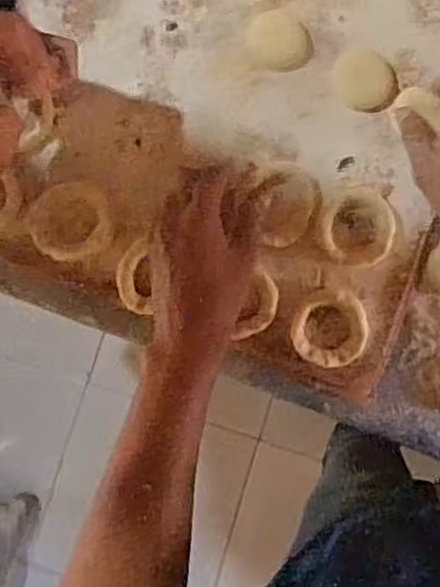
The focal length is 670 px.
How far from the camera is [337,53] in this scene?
22.13 inches

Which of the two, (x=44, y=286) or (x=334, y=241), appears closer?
(x=334, y=241)

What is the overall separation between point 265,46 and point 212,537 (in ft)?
3.796

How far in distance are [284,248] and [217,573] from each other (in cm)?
108.8

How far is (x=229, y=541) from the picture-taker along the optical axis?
149.3 cm

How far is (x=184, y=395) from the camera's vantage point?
0.506 m

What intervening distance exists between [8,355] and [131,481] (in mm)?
1239

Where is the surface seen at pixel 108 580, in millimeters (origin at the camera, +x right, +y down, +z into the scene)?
(-67, 176, 467)

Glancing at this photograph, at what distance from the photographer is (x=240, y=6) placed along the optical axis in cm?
57.2

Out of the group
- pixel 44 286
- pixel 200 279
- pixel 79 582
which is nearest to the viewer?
pixel 79 582

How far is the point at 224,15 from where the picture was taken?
57.5 cm

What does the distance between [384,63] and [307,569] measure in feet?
1.417

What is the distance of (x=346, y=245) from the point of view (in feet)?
1.865

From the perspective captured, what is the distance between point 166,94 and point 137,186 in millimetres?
85

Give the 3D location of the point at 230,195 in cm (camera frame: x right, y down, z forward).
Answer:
(0.9, -8.3, 57.0)

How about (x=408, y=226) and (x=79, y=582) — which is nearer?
(x=79, y=582)

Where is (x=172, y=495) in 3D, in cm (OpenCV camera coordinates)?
(-3.0, 13.5, 49.5)

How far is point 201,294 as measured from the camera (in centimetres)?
52.0

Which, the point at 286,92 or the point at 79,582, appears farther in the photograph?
the point at 286,92

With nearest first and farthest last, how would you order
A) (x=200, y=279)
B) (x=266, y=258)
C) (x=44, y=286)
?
1. (x=200, y=279)
2. (x=266, y=258)
3. (x=44, y=286)

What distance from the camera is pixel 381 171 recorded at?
1.855 feet

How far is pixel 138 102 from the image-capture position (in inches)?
23.20

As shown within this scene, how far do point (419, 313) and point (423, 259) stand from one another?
47 millimetres
